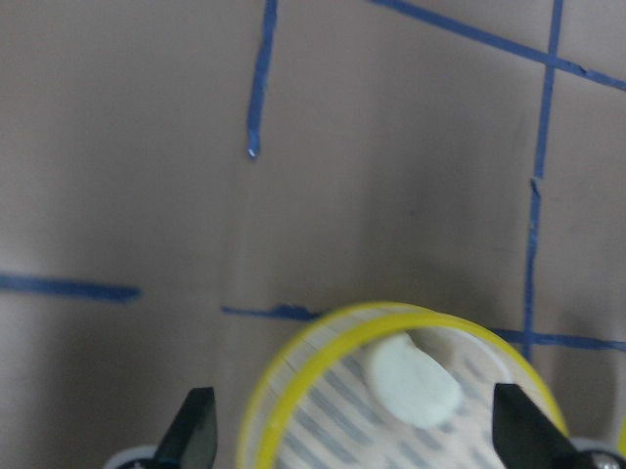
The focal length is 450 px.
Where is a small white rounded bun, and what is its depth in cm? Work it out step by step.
Location: (405, 380)
Edges: (385, 407), (431, 358)
Size in pixels = √((431 − 385)² + (407 − 358)²) = 67 px
Physical size ≈ 3.9 cm
Distance from the camera = focal length × physical size / size in pixels = 450 × 3.9 / 67 = 26.2 cm
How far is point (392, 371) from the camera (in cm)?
25.7
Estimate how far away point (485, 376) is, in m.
0.276
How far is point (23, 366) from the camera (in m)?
0.275
